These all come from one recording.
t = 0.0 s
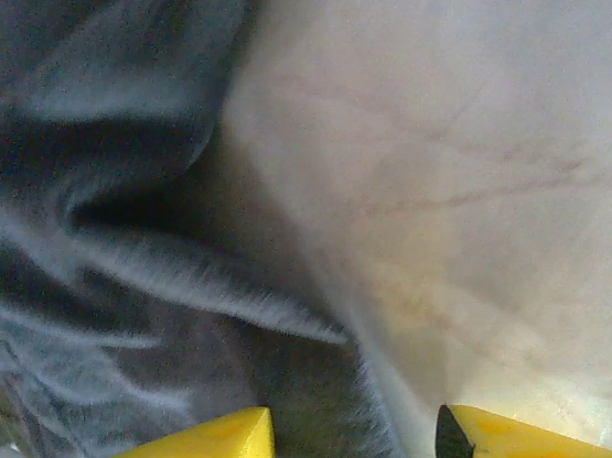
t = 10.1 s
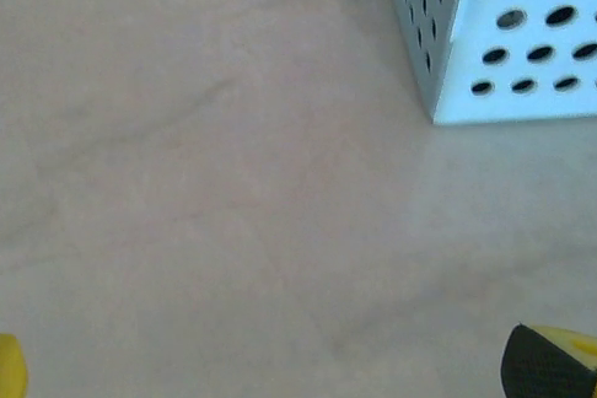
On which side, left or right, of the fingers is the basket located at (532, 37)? right
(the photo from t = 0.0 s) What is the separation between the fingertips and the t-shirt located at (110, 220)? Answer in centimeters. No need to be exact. 7 cm
